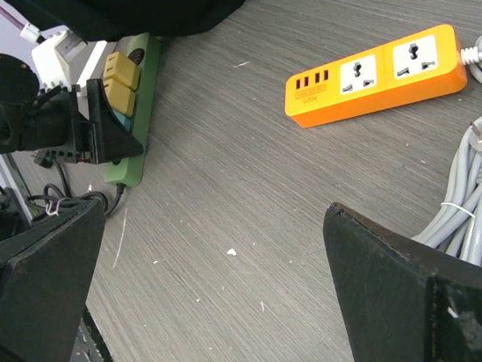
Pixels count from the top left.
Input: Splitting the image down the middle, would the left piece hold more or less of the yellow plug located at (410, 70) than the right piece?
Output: Less.
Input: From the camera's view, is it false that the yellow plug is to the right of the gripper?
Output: No.
